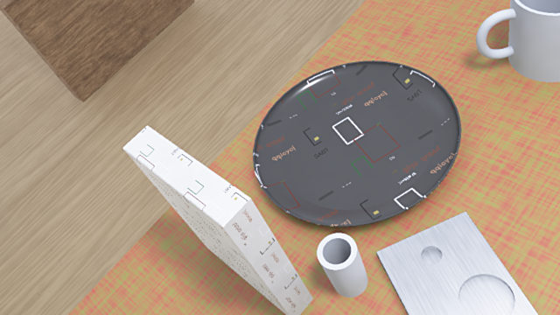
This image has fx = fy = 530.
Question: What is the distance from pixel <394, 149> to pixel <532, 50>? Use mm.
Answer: 165 mm

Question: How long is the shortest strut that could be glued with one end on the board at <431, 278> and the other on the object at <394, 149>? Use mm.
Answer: 22 mm

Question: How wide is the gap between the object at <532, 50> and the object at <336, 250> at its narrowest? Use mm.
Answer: 252 mm

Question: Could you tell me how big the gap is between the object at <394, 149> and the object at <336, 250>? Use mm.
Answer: 31 mm

